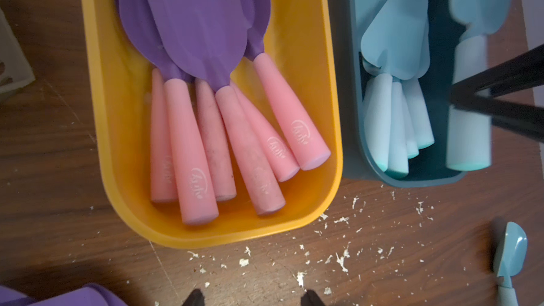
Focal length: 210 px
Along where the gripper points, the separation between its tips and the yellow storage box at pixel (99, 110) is 2.2 in.
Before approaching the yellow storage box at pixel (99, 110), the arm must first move 3.4 in left and 2.5 in up.
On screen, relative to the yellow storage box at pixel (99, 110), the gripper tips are lower.
